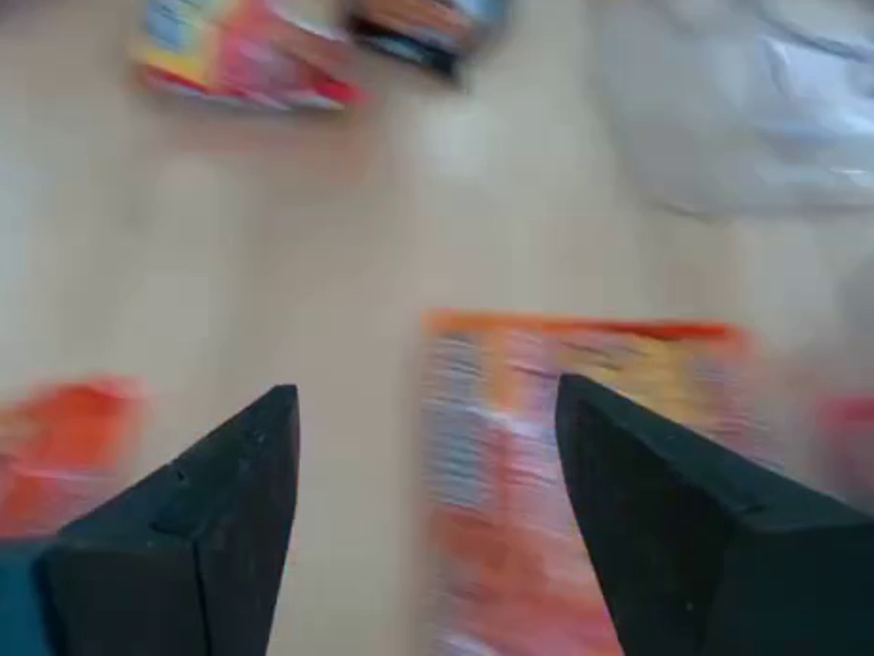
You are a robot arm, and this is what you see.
What lateral offset do the fingertips have to make up to be aligned with the red Ramen Beef packet near [425, 14], in centimeters?
=> Measured sideways from the fingers, the position of the red Ramen Beef packet near [425, 14] is 2.4 centimeters right.
Should the jaws be shifted right to match up with the red Maruchan packet near [243, 42]? Reply YES or NO.
=> NO
Project the fingertip-to-red Ramen Beef packet near [425, 14] vector onto the approach axis: how long is it, in centimeters?
=> The along-axis distance from the fingertips to the red Ramen Beef packet near [425, 14] works out to 28.1 centimeters.
